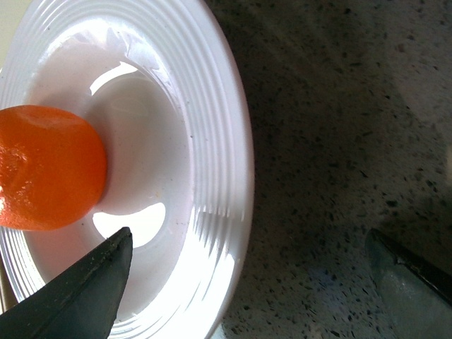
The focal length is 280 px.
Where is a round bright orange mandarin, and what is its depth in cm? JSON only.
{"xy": [52, 152], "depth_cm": 14.5}
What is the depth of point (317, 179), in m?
0.113
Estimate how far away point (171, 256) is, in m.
0.146
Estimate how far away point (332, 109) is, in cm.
10.9
